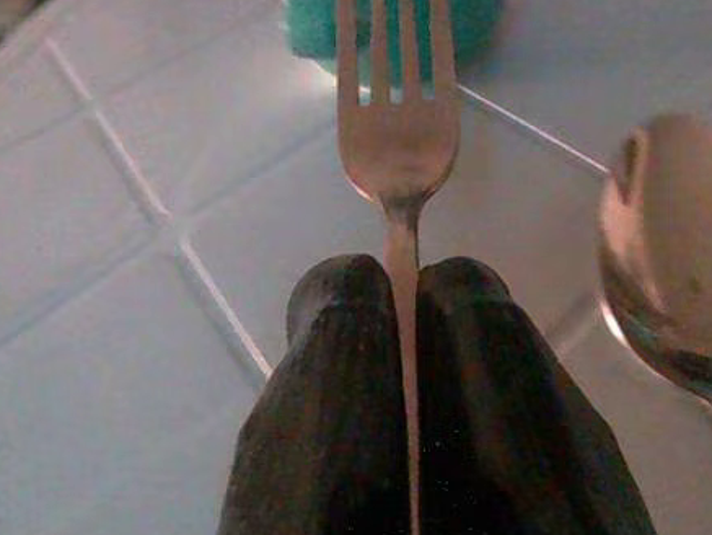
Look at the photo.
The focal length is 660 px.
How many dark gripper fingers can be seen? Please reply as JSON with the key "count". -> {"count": 2}
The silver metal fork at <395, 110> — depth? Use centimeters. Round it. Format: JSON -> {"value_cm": 12}
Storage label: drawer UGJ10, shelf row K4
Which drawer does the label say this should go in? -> Drawer UGJ10
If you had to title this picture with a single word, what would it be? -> Cutlery
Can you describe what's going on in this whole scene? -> Two dark gripper fingers are on either side of a metal fork's handle, above a pale surface with a tile-like grid of lines. Part of a shiny, rounded metal object that looks like a spoon is at the right edge. A teal object shows behind the fork's tines at the top.
